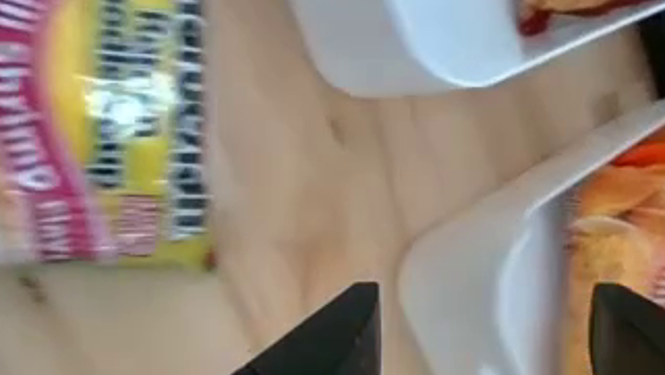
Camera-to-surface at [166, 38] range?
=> 20.9 centimeters or so.
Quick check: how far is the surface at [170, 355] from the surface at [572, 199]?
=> Around 17.6 centimeters.
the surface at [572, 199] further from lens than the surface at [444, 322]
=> yes
